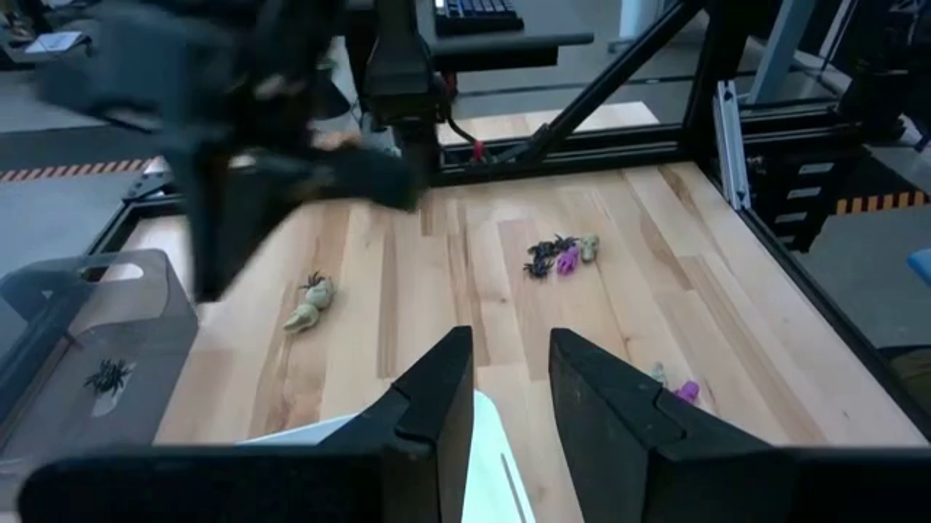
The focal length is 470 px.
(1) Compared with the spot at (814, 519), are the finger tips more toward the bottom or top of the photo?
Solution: top
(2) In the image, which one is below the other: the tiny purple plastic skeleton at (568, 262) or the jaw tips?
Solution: the jaw tips
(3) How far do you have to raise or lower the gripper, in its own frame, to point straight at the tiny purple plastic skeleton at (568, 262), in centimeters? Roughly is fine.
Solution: down: 11
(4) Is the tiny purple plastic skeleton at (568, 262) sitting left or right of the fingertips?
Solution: right
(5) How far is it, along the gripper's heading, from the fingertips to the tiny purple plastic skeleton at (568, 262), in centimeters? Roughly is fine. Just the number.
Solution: 36
